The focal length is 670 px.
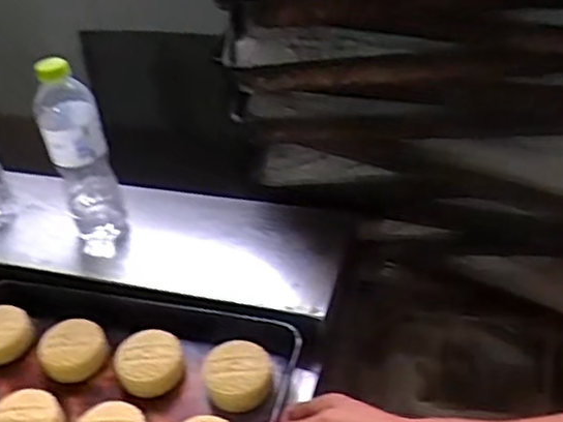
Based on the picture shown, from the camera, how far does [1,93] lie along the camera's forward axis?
1593mm

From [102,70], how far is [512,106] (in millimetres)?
913

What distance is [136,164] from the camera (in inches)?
65.04

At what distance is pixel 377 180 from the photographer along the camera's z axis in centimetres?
90.1

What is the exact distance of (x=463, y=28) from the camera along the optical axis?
0.780 metres

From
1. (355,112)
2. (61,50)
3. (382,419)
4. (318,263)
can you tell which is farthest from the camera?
(61,50)

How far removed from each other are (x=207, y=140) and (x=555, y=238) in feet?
2.869

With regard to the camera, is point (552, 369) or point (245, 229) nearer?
point (245, 229)

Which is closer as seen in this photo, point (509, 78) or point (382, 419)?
point (382, 419)

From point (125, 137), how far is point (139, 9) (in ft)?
1.454

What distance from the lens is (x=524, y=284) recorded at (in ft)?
3.113

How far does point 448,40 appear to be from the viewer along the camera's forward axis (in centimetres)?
78.7

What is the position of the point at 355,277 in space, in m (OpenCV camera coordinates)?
(0.113, 0.102, 1.026)

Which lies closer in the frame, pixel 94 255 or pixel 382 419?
pixel 382 419

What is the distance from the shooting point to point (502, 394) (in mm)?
1268

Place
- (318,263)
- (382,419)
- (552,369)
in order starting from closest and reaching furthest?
1. (382,419)
2. (318,263)
3. (552,369)

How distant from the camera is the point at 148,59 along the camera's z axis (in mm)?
1353

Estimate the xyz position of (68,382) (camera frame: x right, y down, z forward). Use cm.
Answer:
(-22.0, 17.7, 68.1)

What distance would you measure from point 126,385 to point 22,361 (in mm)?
125

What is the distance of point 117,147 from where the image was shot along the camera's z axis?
1.607 metres

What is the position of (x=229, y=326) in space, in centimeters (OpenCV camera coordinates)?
(-5.5, 12.2, 70.1)

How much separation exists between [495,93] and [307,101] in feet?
0.787

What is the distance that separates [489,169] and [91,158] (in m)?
0.507
